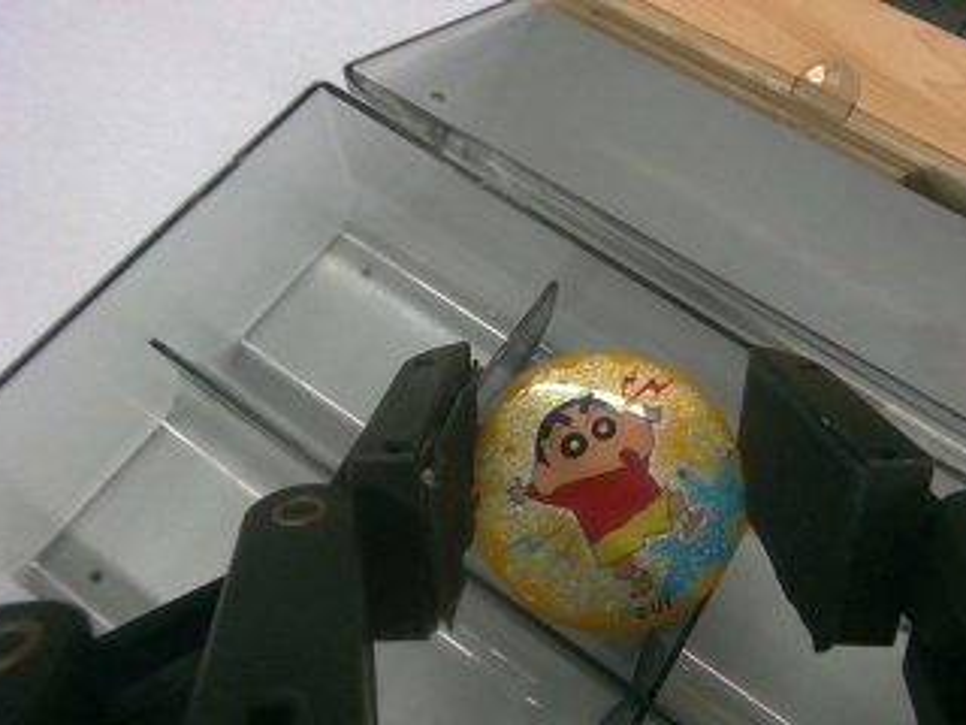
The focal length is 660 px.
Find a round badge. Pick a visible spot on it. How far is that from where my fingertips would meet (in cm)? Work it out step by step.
Where the fingertips would meet: pixel (594, 400), depth ≈ 11.2 cm
Round badge: pixel (608, 460), depth ≈ 8.8 cm
Ahead = object depth - fingertip depth = 8.8 - 11.2 = -2.4 cm
Right of the fingertips ≈ 0.0 cm
Down from the fingertips ≈ 0.7 cm
Total distance = √(ahead² + right² + down²) = √((-2.4)² + 0.0² + 0.7²) = 2.5 cm
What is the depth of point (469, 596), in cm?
14.0
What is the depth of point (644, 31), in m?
0.209
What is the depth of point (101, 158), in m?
0.177
